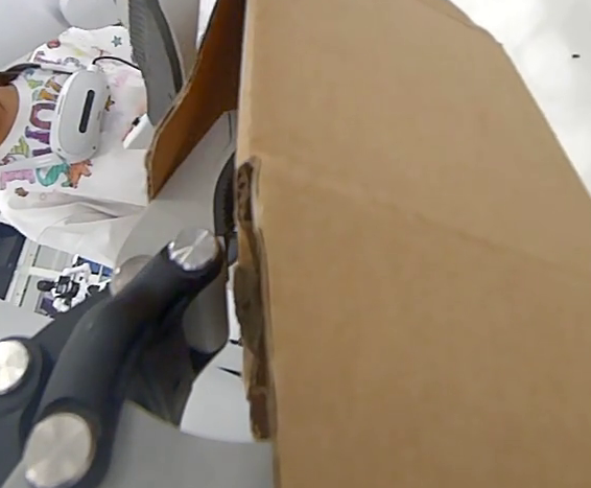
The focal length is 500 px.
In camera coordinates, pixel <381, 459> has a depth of 2.3 in.
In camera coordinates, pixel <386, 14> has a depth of 4.1 in.
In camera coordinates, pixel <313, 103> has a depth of 3.0 in.
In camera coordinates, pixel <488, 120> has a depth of 3.9 in.
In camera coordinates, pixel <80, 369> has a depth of 2.7 in.
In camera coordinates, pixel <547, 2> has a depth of 9.8 in.
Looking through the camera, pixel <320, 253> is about 2.5 in away.
